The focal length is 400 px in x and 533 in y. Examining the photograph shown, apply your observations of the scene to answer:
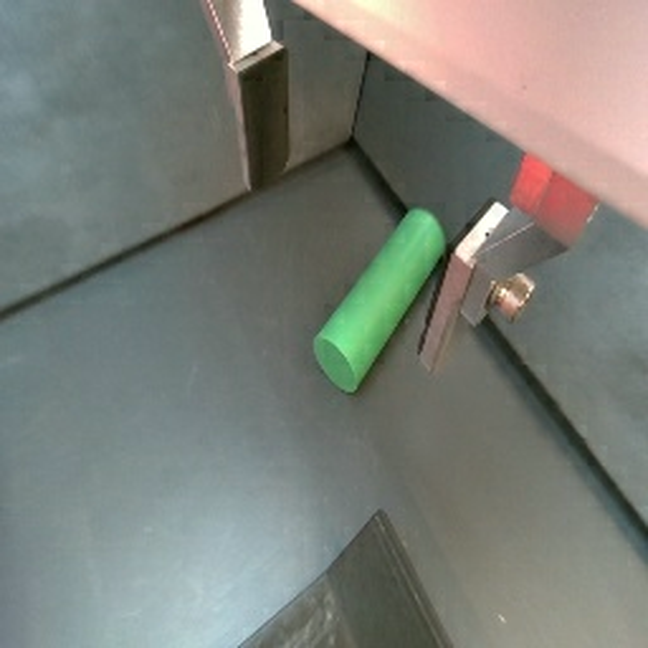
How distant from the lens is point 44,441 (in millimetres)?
226

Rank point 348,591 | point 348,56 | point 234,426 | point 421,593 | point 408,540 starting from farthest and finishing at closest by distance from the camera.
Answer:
point 348,56 → point 234,426 → point 408,540 → point 348,591 → point 421,593

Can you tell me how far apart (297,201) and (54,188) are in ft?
0.54

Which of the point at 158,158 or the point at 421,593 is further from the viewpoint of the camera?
the point at 158,158

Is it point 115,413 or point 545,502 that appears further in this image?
point 115,413

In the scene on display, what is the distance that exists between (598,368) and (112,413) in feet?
0.91

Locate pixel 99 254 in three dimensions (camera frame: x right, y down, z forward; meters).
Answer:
(-0.150, -0.038, 0.273)

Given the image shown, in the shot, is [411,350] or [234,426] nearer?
[234,426]

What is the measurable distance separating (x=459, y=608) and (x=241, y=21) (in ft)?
0.69

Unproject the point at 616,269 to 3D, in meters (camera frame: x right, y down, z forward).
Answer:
(0.163, -0.023, 0.213)

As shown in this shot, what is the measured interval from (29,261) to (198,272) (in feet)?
0.35

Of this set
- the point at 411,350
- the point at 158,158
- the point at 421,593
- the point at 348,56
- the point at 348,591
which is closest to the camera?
the point at 421,593

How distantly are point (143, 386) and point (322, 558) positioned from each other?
0.13 metres

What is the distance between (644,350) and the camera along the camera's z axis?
203mm

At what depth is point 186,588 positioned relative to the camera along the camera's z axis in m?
0.19

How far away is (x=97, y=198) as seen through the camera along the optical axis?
0.876ft

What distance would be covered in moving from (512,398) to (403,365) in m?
0.07

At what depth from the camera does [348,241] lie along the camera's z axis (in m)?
0.29

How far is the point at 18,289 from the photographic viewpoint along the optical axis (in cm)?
25.9

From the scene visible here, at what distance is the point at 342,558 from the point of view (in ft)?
0.61

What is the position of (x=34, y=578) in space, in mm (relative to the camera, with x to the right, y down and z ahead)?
(-141, 94, 196)

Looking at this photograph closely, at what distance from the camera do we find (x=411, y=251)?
0.25 metres

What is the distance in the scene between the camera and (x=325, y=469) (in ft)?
0.72
